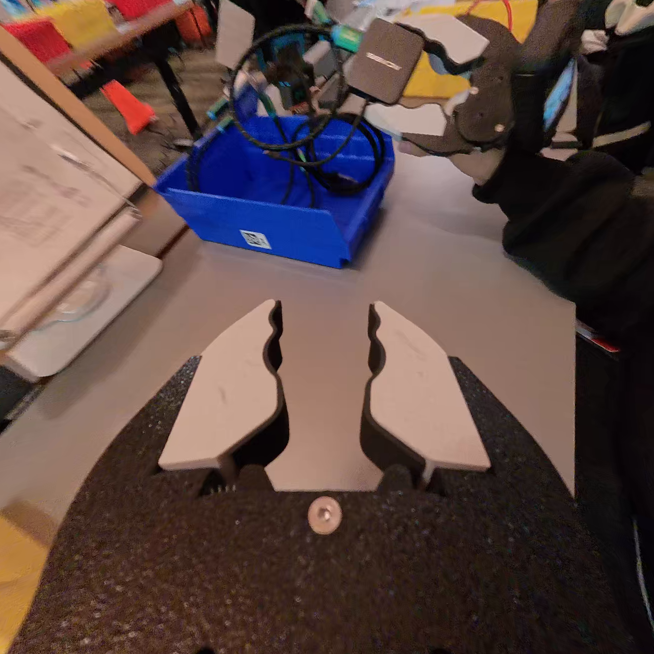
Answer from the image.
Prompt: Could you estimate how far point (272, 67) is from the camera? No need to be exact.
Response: I'd say 66 centimetres.

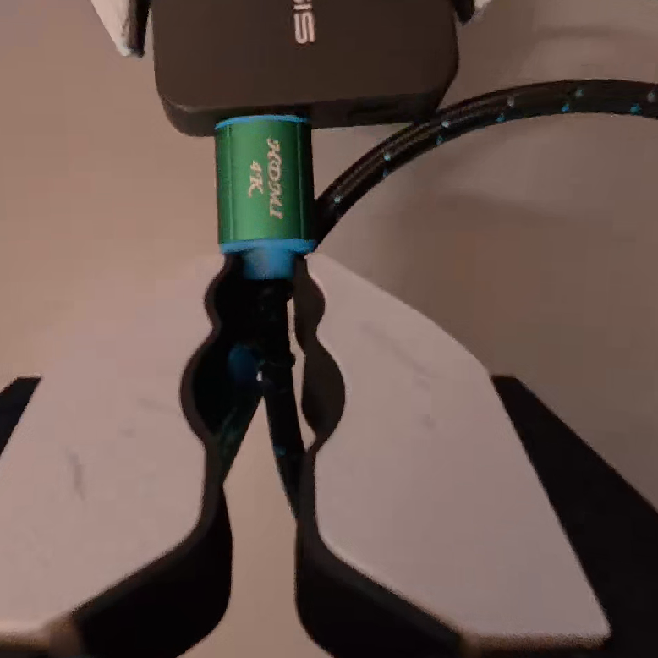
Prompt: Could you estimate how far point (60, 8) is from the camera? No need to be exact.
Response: I'd say 28 centimetres.

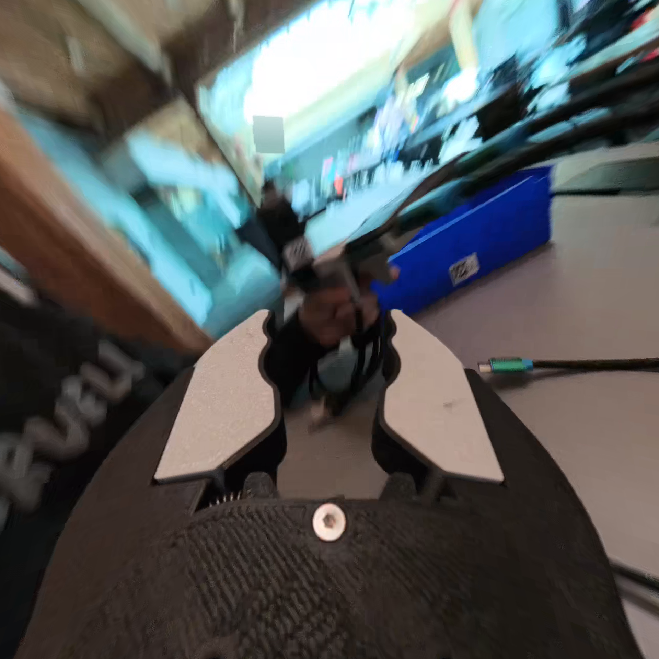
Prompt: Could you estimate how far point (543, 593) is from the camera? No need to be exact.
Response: I'd say 4 centimetres.

